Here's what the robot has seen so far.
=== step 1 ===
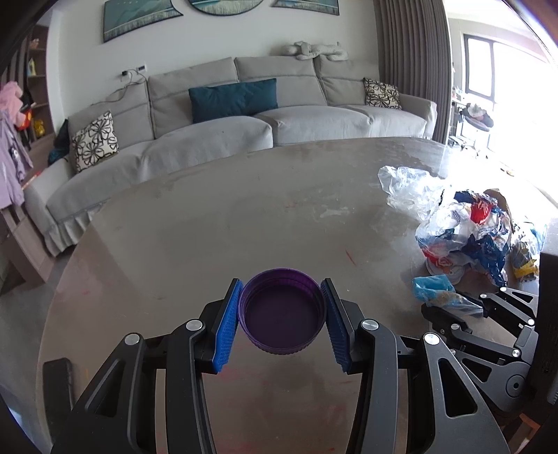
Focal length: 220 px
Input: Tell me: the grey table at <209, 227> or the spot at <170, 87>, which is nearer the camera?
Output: the grey table at <209, 227>
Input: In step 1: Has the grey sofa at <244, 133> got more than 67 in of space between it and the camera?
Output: no
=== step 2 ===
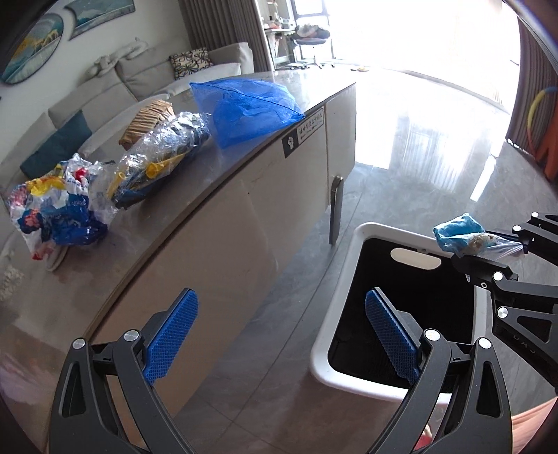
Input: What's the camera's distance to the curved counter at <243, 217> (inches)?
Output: approximately 8.8 in
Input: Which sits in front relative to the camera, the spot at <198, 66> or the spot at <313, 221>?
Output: the spot at <313, 221>
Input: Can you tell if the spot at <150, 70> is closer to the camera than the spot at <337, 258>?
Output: no
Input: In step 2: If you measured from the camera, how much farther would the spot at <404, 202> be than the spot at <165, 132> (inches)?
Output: approximately 18.8 in
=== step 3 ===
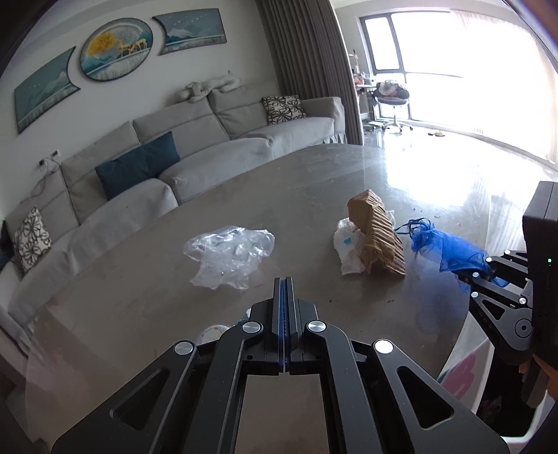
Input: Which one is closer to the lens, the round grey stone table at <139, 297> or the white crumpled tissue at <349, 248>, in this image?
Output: the white crumpled tissue
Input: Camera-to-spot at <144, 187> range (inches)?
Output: approximately 42.9 in
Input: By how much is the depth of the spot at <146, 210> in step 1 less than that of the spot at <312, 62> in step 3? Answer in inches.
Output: 54.1 in
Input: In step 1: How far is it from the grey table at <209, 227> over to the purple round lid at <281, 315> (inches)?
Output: approximately 9.3 in
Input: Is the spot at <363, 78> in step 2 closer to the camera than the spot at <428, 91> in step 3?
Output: yes
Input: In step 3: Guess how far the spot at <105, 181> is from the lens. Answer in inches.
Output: approximately 43.8 in
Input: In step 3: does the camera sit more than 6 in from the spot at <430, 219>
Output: yes
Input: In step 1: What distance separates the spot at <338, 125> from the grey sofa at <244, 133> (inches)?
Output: approximately 23.8 in
